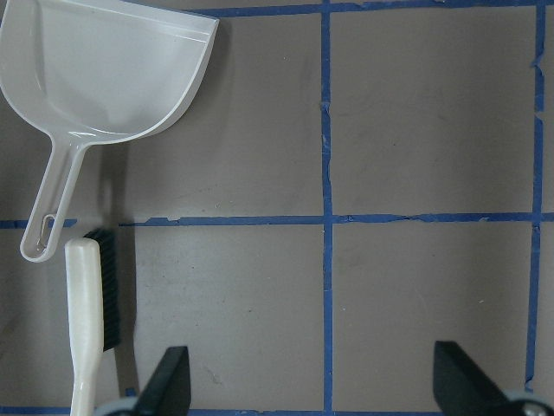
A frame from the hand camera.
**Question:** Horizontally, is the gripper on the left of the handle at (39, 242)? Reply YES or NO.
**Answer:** NO

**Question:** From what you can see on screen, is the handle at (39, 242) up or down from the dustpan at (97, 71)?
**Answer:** down

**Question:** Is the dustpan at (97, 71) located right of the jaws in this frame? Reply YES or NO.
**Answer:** NO

